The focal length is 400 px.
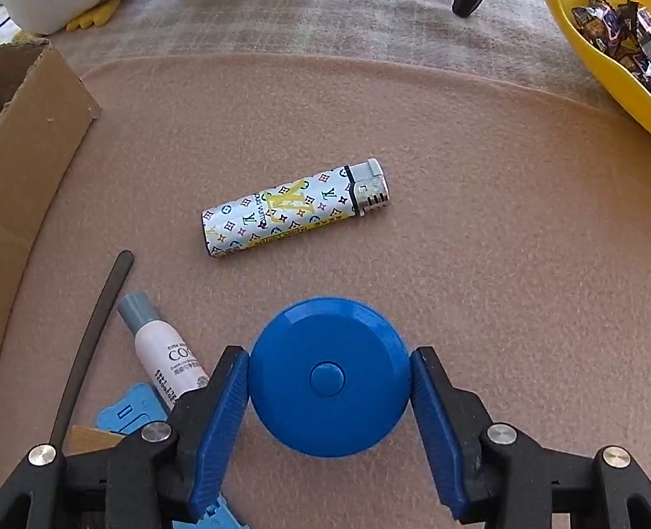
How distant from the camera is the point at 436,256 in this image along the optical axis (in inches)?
6.44

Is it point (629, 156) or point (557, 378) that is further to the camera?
point (629, 156)

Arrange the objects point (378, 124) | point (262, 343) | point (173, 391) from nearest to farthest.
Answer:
point (262, 343) → point (173, 391) → point (378, 124)

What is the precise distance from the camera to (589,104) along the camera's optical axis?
18.3cm

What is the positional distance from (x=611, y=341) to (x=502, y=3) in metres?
0.230

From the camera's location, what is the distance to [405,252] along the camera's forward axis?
0.543ft

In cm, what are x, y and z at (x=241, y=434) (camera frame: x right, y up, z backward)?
(-3.3, -6.8, -14.8)

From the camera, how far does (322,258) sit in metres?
0.169

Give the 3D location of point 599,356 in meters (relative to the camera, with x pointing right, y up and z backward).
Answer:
(0.118, -0.040, -0.141)

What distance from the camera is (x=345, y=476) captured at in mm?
139

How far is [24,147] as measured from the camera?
161 mm

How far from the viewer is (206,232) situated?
16.6cm

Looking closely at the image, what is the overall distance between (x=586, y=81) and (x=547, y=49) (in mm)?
33

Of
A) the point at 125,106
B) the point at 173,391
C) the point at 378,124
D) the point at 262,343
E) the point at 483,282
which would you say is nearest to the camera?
the point at 262,343

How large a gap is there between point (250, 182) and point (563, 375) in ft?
0.539

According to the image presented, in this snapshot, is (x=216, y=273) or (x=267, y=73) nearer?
(x=216, y=273)

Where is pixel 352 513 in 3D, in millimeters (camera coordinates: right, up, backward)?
(10, -96, -133)

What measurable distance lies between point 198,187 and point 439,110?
12.6cm

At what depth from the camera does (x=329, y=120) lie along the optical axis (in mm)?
192

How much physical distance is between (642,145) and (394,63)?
0.504 ft

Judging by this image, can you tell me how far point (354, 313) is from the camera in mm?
115

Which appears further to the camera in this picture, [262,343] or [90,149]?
[90,149]

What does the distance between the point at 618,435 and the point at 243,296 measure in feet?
0.581
